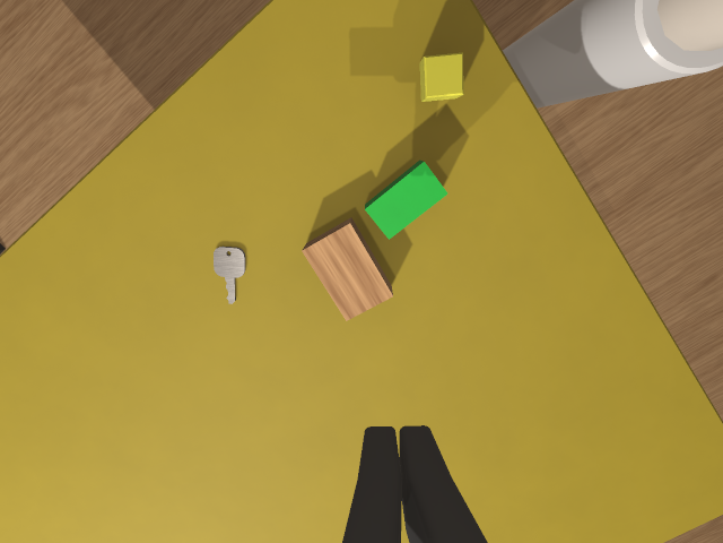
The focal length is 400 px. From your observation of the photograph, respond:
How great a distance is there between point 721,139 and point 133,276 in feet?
5.05

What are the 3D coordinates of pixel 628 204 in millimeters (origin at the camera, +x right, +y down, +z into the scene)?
(815, -205, 1230)

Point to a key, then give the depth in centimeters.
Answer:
(229,267), 33.1 centimeters

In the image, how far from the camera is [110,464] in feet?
1.30

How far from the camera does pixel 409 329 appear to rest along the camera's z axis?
0.35m

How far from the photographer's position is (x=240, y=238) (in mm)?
326

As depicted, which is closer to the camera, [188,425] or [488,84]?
[488,84]

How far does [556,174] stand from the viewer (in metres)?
0.31

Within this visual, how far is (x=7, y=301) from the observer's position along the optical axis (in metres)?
0.35

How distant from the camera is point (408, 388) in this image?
1.200ft

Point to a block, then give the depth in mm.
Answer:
(348, 269), 307 mm

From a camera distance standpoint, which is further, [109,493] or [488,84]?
[109,493]

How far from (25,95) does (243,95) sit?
129.8 cm

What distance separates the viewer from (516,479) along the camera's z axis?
394 millimetres

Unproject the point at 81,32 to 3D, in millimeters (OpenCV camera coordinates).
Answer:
(-772, -660, 1114)

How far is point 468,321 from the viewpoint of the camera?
1.132ft

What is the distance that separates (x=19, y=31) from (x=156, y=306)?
1.29 metres

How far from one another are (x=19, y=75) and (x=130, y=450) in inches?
50.89

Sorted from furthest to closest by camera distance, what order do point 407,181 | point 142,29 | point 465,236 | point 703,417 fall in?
point 142,29, point 703,417, point 465,236, point 407,181
